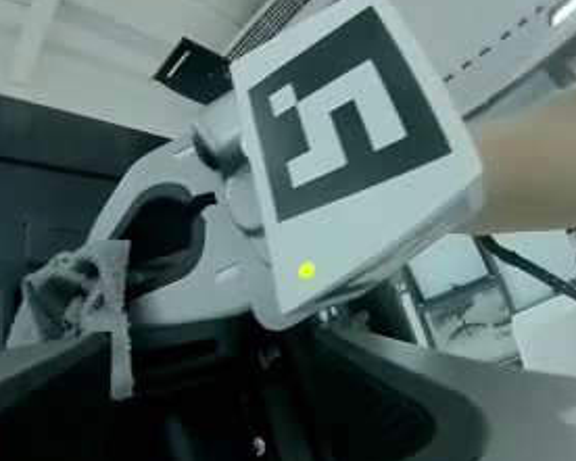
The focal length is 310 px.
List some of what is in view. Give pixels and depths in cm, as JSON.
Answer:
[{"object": "cloth", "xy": [78, 284], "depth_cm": 13.0}]

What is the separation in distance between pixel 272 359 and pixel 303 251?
0.789ft

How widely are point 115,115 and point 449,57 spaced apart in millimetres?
3056

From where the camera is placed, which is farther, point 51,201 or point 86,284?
point 51,201

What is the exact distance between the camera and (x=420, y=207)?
7.7 centimetres

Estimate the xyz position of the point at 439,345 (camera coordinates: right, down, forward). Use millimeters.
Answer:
(1824, 1380, 3735)

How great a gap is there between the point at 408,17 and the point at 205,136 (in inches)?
80.83

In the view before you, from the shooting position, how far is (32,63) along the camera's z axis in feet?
3.549

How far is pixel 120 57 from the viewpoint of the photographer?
1.423 m

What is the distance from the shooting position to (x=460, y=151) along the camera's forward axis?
0.239 ft

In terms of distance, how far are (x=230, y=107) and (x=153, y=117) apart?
7.303 ft

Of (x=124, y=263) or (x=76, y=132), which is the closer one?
(x=124, y=263)

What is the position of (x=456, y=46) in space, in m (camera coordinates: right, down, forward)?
(1.665, -1.646, 2.623)

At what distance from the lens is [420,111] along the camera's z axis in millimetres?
77

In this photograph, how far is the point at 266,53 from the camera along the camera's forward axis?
10.4cm

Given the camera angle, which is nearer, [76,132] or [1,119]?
[1,119]

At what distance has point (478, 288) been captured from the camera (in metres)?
3.477

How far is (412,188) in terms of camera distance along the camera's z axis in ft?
0.257
